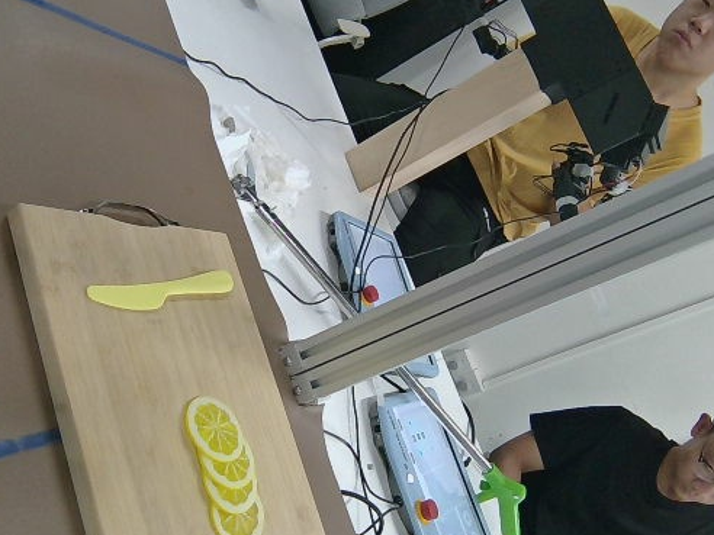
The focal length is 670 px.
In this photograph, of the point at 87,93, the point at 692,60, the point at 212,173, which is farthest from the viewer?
the point at 692,60

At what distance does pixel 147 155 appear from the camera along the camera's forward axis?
66.5 cm

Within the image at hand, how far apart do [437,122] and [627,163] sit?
35.3 cm

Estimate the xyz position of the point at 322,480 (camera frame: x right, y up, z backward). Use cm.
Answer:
(-3.5, -21.7, -67.4)

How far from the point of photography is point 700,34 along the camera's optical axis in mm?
1366

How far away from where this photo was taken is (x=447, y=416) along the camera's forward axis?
107.9 cm

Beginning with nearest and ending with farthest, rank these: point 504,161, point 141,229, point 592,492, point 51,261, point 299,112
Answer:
point 51,261, point 141,229, point 299,112, point 592,492, point 504,161

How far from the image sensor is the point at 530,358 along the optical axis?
2.548 meters

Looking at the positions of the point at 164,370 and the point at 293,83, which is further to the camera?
the point at 293,83

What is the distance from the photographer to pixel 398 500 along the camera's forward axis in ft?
3.211

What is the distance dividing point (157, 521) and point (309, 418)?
0.802 feet

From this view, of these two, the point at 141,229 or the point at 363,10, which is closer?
the point at 141,229

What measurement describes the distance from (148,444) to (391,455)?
1.820ft

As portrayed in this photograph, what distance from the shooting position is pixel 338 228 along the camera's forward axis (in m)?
1.165

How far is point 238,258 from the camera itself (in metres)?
0.715

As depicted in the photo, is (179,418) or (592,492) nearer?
(179,418)

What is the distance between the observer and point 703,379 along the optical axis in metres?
2.296

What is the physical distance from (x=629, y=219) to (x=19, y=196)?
48.2 centimetres

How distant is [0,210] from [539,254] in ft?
1.421

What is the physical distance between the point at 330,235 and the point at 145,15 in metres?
0.510

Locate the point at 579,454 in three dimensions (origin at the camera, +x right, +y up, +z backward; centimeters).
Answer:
(51.6, -43.5, -156.4)

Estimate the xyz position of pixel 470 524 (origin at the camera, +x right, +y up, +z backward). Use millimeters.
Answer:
(186, -421, -1093)

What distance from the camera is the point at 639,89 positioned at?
3.747ft
